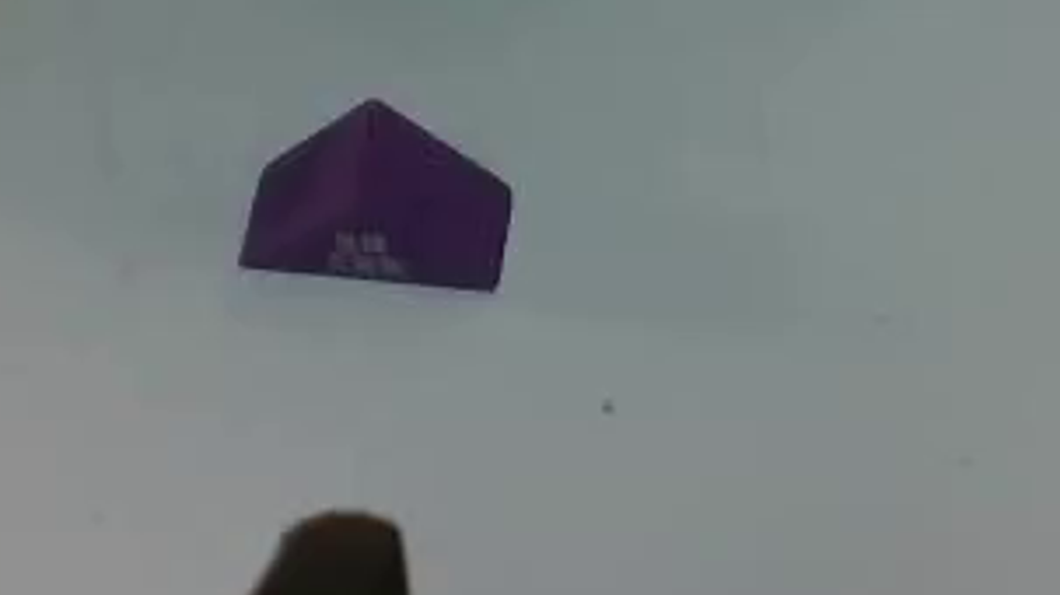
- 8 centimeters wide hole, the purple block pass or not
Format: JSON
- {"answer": true}
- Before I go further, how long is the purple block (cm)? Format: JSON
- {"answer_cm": 5.7}
